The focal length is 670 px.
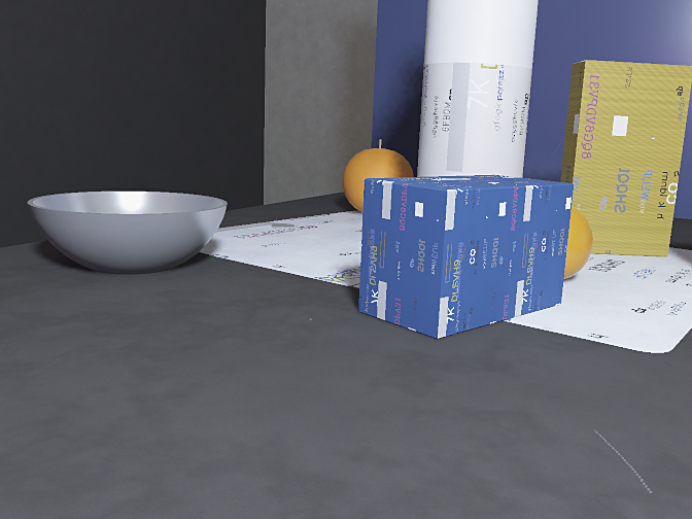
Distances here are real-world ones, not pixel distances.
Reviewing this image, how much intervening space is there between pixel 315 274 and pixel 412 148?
0.664 m

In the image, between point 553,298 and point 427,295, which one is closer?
point 427,295

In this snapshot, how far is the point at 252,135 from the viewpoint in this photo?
1.145m

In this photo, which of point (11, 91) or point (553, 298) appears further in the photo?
point (11, 91)

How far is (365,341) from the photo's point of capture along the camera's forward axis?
33.7 centimetres

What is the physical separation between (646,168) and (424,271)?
337 millimetres

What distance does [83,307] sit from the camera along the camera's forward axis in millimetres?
379

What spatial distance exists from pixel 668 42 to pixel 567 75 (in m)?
0.141

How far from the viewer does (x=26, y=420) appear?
242 millimetres

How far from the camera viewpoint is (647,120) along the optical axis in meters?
0.570

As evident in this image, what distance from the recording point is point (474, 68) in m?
0.503

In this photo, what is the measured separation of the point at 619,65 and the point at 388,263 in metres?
0.335

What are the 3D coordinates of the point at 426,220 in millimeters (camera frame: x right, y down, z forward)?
(41, -20, 337)

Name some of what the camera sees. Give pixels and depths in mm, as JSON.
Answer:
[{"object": "box", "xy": [461, 250], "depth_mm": 341}, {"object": "bowl", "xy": [128, 233], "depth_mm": 421}]

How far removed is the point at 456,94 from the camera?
51.2 centimetres

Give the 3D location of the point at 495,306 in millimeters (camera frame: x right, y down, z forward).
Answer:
(84, 26, 369)

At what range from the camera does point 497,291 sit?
0.368m
